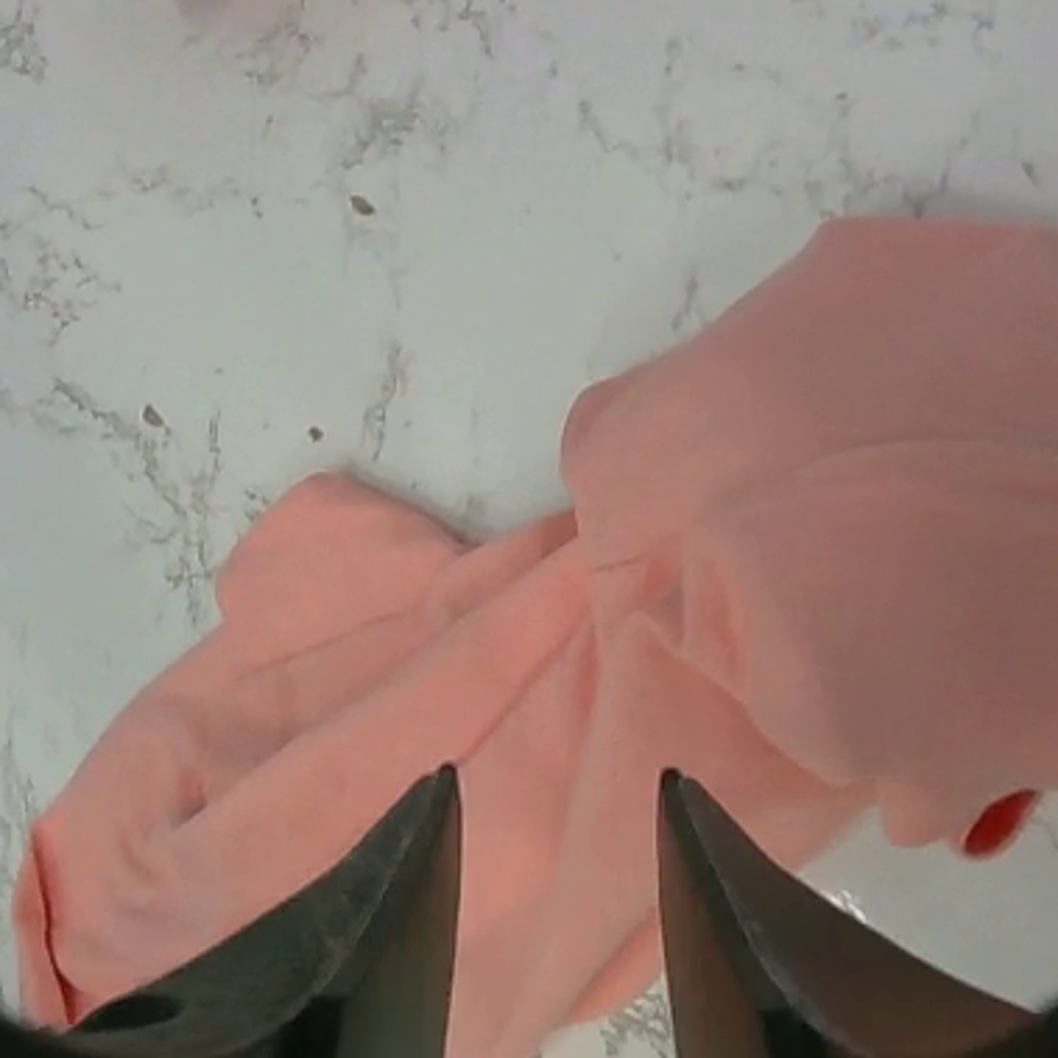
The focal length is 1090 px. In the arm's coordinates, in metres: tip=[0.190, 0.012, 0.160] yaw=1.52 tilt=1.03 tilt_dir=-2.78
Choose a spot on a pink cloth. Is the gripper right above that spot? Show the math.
Pink cloth: at (970, 526)
Spot straight below the gripper: (782, 763)
Gap right in the picture ≈ 0.036 m
Gap up in the picture ≈ 0.044 m
Picture right, in the arm's axes = (cos(yaw), sin(yaw)) = (cos(1.52), sin(1.52)) = (0.051, 0.999)
Picture up, in the arm's axes = (-sin(yaw), cos(yaw)) = (-0.999, 0.051)
Move = gap right × picture right + gap up × picture up = 0.036 × (0.051, 0.999) + 0.044 × (-0.999, 0.051) = (-0.042, 0.038) m
Goal = tip + move = (0.190, 0.012) + (-0.042, 0.038) = (0.148, 0.050) m
Distance to move = √((-0.042)² + 0.038²) = 0.057 m
Lined up (within 0.02 m)? 0.057 ≥ 0.02, so no
